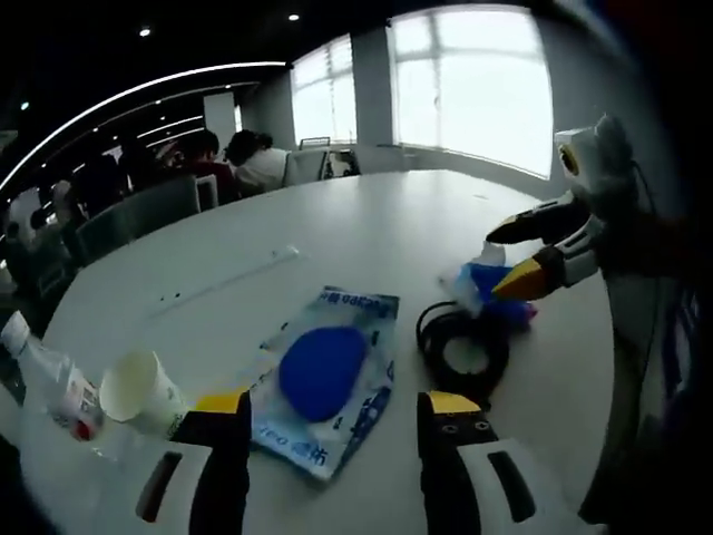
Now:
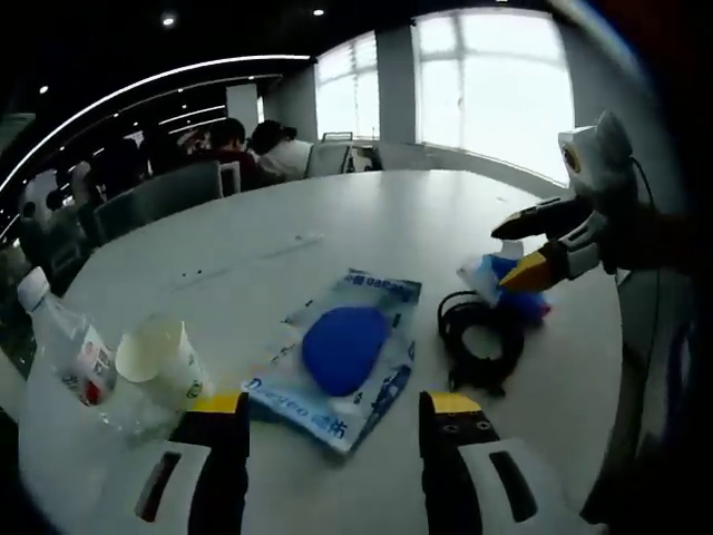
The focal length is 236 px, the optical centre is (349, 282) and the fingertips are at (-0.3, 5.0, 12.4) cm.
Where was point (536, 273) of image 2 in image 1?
[530, 281]
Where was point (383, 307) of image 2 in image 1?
[361, 324]
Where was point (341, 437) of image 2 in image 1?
[322, 464]
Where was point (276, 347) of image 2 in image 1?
[254, 374]
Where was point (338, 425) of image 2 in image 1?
[319, 452]
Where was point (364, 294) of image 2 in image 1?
[340, 313]
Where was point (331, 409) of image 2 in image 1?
[311, 436]
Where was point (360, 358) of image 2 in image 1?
[338, 380]
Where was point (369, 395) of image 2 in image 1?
[348, 419]
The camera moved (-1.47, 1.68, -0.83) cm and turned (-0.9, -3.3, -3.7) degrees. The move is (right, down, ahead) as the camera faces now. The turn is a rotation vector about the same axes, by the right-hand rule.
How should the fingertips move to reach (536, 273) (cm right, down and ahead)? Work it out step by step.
In image 1: (530, 281)
Lens distortion: too large to triangulate
Depth by eye ≈ 14.9 cm
Right of the camera ≈ 15.4 cm
Down from the camera ≈ -0.8 cm
From the fingertips = (right, down, depth) - fingertips = (15.4, -0.8, 14.9) - (-0.3, 5.0, 12.4) = (15.7, -5.8, 2.5) cm
If I closed now, would that point be between the fingertips? no
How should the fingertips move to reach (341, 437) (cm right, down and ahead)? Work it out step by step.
In image 1: (322, 464)
Lens distortion: too large to triangulate
Depth by eye ≈ 15.2 cm
Right of the camera ≈ -0.6 cm
Down from the camera ≈ 11.8 cm
From the fingertips = (right, down, depth) - fingertips = (-0.6, 11.8, 15.2) - (-0.3, 5.0, 12.4) = (-0.3, 6.8, 2.8) cm
If I closed now, would that point be between the fingertips? no
